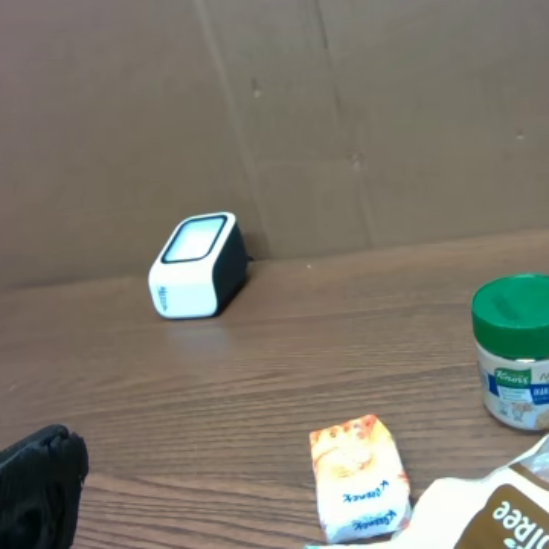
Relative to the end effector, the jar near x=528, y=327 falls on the right.
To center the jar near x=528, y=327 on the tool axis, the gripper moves 0.110 meters right and 0.078 meters down.
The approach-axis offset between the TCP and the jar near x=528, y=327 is 0.179 meters.
